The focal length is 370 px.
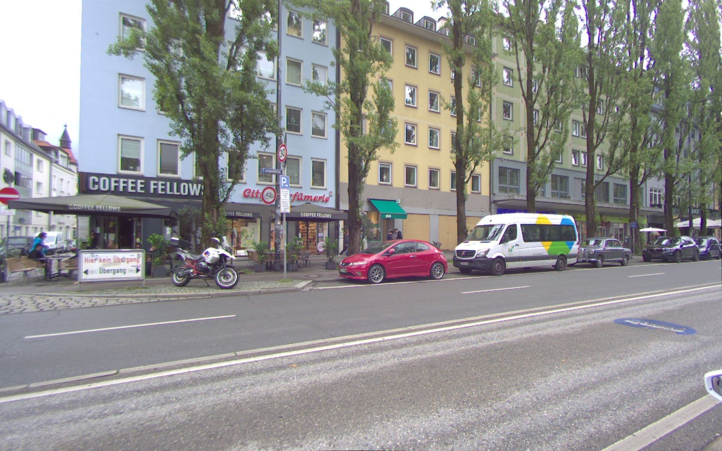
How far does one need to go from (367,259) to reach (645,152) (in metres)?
25.1

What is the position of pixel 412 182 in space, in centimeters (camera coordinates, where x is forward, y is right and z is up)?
(2748, 363, 323)

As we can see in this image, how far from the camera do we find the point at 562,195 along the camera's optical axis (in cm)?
3373

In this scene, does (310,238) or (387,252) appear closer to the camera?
(387,252)

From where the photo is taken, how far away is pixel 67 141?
6048 cm

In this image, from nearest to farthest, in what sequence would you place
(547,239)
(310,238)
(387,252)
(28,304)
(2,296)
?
1. (28,304)
2. (2,296)
3. (387,252)
4. (547,239)
5. (310,238)

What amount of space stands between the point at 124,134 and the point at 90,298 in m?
12.7

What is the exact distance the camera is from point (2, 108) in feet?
125

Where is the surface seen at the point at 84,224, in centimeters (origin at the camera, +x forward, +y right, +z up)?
(1746, -1320, 19)

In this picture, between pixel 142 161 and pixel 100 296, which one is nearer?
pixel 100 296

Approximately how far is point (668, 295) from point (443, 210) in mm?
20651

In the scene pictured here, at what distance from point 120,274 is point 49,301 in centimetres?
183

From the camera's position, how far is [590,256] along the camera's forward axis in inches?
754

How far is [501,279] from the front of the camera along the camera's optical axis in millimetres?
12395

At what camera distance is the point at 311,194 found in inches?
919

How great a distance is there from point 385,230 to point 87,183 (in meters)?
17.5

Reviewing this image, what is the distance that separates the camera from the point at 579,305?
22.9 feet

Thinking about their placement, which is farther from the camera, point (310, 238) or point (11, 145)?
point (11, 145)

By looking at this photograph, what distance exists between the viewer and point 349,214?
1792 centimetres

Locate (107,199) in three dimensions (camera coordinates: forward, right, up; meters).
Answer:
(13.05, -9.02, 0.97)

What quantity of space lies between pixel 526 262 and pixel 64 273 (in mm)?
18100

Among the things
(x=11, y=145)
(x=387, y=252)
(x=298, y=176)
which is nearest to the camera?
(x=387, y=252)

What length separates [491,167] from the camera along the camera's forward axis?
103 feet
